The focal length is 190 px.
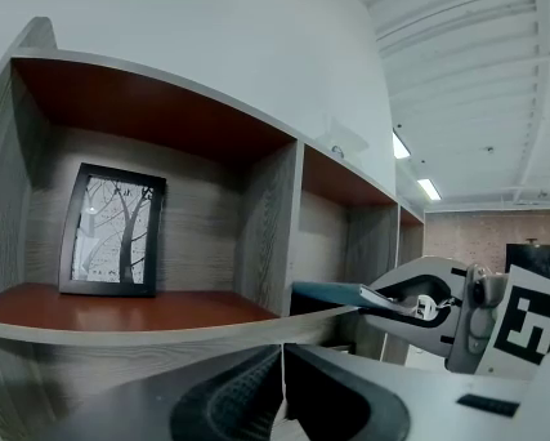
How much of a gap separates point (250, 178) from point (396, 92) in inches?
92.90

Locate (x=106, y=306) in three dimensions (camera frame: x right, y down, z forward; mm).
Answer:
(-168, 79, 145)

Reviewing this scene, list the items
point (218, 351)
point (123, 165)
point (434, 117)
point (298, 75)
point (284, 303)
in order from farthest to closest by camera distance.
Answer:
point (434, 117) → point (298, 75) → point (218, 351) → point (123, 165) → point (284, 303)

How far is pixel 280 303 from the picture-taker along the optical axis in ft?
0.650

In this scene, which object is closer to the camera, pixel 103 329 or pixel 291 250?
pixel 103 329

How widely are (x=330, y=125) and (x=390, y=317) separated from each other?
334 mm

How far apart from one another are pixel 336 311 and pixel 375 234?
25.5 cm

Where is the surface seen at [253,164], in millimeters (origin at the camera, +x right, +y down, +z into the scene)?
(-34, -88, 301)

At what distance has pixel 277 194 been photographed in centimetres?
23.6

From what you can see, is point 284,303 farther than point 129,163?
No

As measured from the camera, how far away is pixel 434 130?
6.829ft

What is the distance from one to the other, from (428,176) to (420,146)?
3.636 ft

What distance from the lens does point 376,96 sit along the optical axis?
70.6 centimetres

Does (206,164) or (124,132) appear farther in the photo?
(206,164)

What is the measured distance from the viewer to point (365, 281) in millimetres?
424

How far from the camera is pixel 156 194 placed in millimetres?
233

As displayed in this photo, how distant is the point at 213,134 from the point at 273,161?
0.272 ft

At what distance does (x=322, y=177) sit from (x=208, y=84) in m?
0.252

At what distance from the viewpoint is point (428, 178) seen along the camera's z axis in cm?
276.3

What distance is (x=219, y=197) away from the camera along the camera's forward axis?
30.1 centimetres

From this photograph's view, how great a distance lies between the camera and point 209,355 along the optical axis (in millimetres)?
260

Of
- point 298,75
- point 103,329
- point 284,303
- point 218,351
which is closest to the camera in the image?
point 103,329

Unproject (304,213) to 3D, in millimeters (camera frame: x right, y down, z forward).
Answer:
(62, -15, 404)
